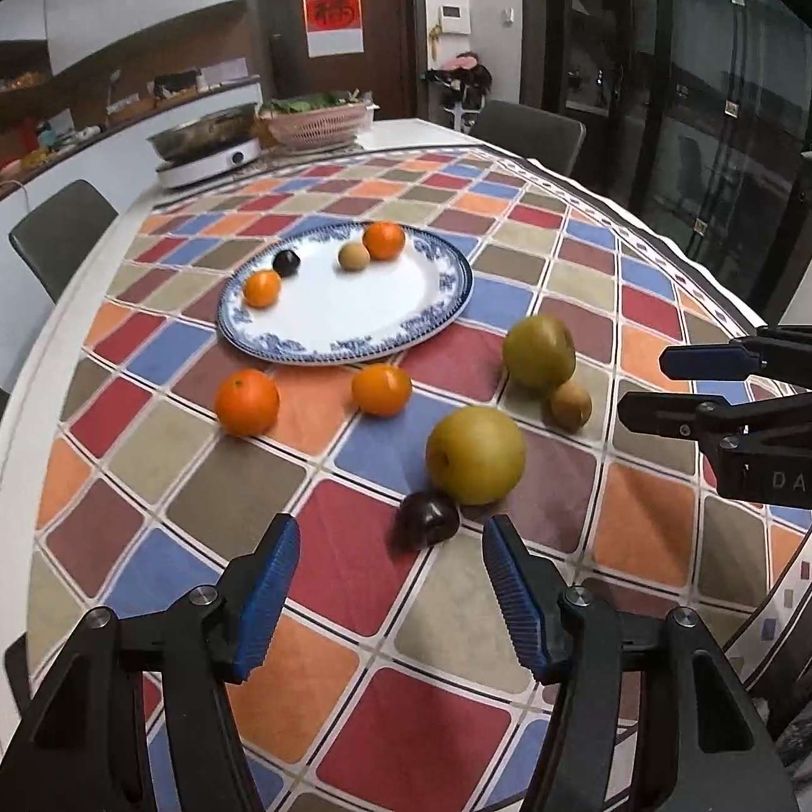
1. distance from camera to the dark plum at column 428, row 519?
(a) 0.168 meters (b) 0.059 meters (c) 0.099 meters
(a) 0.168 meters
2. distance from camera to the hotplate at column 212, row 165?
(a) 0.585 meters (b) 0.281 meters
(a) 0.585 meters
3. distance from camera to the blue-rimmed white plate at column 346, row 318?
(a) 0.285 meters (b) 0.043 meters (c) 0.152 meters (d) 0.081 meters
(a) 0.285 meters
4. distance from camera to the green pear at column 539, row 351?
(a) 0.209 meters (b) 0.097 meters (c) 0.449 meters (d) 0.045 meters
(a) 0.209 meters
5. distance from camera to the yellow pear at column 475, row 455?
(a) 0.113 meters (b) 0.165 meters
(b) 0.165 meters
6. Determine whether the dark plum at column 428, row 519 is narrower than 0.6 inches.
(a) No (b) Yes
(a) No
